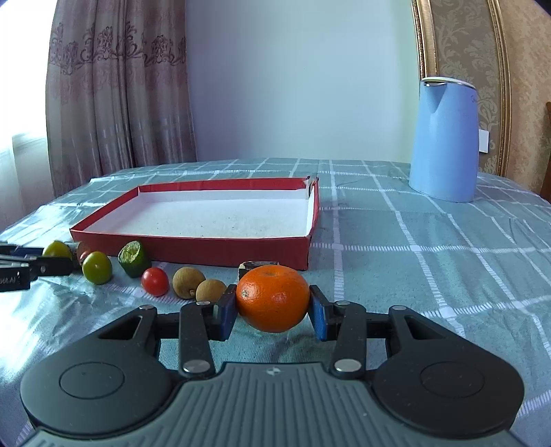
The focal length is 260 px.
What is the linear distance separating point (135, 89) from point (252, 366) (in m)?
1.318

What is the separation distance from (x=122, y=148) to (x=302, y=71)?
90.8 centimetres

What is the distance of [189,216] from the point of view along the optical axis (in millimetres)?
366

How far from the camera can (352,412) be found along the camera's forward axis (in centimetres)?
4.1

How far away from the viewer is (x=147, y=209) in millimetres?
403

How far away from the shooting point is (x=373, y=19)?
76.9 centimetres

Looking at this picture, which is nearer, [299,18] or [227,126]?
[299,18]

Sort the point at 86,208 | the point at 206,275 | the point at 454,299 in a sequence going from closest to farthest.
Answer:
the point at 454,299 < the point at 206,275 < the point at 86,208

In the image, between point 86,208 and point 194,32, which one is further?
point 194,32

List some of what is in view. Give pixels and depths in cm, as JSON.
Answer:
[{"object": "blue kettle", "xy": [445, 140], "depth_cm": 36.5}, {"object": "orange", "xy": [273, 302], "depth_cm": 11.4}, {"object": "desk", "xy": [430, 248], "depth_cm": 25.4}, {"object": "tray", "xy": [219, 251], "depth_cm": 23.7}]

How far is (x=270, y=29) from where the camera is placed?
979 mm

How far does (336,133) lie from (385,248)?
38.15 inches

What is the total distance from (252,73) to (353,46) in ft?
1.696

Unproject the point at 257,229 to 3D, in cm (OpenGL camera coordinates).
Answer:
(-1.9, 0.0, -32.0)

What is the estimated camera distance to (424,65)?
69.8cm

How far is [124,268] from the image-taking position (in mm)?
228

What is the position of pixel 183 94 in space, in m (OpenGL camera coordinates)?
(-0.526, 0.797, -1.298)

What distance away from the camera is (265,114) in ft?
3.942
